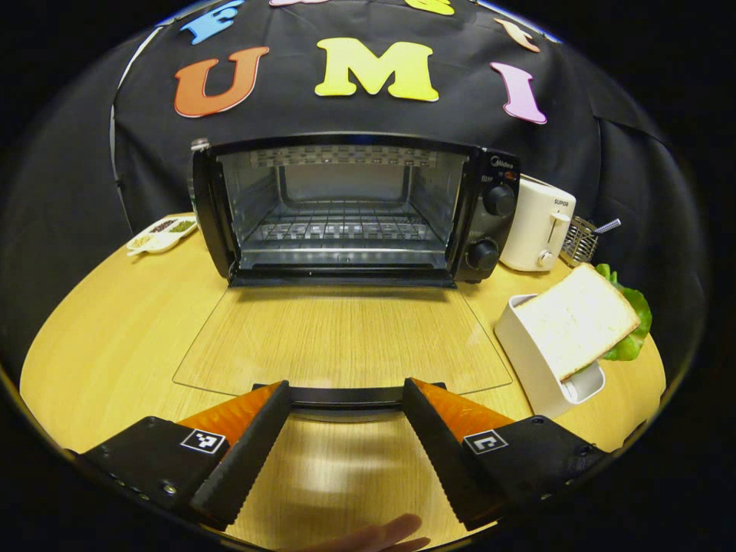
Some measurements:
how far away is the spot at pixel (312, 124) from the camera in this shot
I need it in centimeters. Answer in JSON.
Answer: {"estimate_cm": 50.5}
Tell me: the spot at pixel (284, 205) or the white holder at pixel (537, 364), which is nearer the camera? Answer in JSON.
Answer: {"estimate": "white holder at pixel (537, 364)"}
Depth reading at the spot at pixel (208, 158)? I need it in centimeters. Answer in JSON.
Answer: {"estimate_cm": 16.6}
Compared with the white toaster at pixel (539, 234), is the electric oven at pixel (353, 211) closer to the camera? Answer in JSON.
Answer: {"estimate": false}
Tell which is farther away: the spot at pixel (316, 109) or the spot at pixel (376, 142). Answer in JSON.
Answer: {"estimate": "spot at pixel (316, 109)"}
